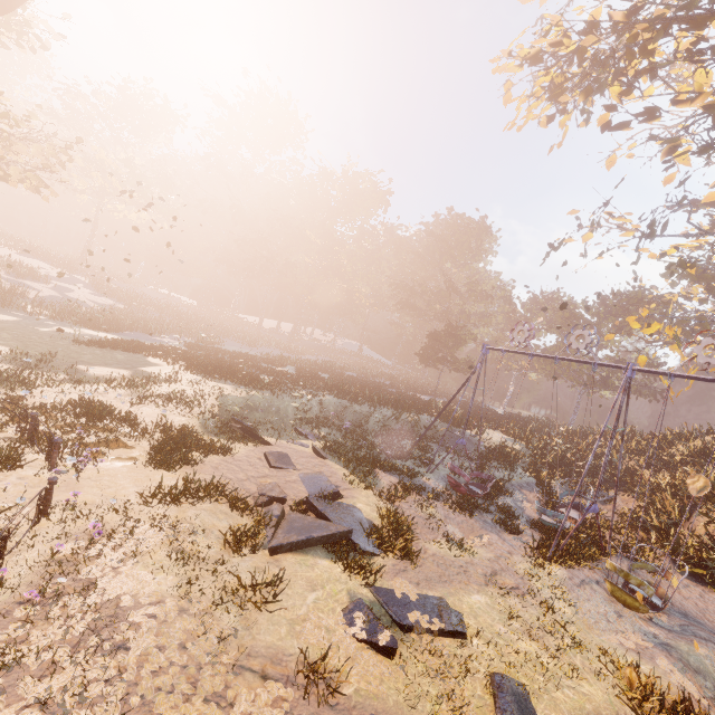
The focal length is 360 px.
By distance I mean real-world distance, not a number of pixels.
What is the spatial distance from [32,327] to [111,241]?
63.4m

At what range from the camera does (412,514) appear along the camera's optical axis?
11438mm

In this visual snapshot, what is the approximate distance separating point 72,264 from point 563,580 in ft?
198

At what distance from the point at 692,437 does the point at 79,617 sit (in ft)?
89.7

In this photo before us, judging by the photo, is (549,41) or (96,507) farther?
(549,41)

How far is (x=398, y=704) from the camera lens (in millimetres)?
5039

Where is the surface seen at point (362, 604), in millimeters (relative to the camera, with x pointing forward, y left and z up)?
(6582, -93, -4556)

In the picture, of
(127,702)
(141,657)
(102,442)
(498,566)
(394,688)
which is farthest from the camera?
(102,442)

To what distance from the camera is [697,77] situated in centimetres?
1633

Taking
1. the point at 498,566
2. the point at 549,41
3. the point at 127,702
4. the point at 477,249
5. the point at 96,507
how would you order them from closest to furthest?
the point at 127,702 → the point at 96,507 → the point at 498,566 → the point at 549,41 → the point at 477,249

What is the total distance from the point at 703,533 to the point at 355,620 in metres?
14.4

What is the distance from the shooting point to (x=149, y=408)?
46.2ft

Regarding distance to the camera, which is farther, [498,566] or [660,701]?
[498,566]

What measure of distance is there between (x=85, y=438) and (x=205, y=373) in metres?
10.7

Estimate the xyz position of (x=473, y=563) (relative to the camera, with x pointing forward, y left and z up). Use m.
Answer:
(9.30, -3.01, -5.36)

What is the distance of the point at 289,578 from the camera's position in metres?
7.08

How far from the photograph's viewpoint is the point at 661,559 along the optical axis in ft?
40.3

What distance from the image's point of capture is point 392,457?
16562mm

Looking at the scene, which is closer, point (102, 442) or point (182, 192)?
point (102, 442)

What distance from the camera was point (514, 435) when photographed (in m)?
25.3

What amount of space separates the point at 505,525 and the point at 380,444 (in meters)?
7.28

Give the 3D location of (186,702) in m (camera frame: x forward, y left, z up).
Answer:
(4.25, 2.04, -4.10)

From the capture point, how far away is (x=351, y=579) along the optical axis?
7.47m
